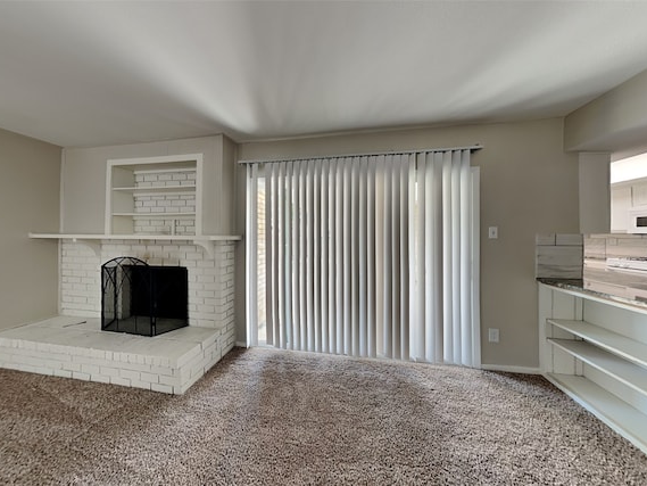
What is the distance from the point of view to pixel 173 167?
3.00 m

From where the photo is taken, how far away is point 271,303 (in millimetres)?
2727

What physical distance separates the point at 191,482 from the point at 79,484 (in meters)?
0.55

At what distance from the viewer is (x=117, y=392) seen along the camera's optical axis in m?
2.11

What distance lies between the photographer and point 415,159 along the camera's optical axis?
241 centimetres

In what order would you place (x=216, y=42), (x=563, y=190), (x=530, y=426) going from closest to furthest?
1. (x=216, y=42)
2. (x=530, y=426)
3. (x=563, y=190)

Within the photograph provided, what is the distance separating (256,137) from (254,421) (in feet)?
8.17

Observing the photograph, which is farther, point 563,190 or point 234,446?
point 563,190

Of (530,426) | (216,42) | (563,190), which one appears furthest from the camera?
(563,190)

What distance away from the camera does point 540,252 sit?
2223 mm

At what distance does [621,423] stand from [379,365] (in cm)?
160

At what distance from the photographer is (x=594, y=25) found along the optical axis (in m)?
1.20

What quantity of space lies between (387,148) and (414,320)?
1.67m

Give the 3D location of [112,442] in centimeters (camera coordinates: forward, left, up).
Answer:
(159, 126, -119)

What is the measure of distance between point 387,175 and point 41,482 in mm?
2945

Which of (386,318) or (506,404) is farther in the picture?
(386,318)

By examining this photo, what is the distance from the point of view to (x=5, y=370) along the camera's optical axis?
8.12 feet

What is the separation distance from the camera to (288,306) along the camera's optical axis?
268 cm

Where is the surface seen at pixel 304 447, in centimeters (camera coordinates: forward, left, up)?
(153, 11, -121)

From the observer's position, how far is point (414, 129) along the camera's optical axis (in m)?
2.43

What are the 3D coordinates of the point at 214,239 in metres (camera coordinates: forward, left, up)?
(2.54, 1.05, 0.03)

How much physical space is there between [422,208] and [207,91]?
1.97 m

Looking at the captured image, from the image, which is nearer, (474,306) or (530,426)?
(530,426)
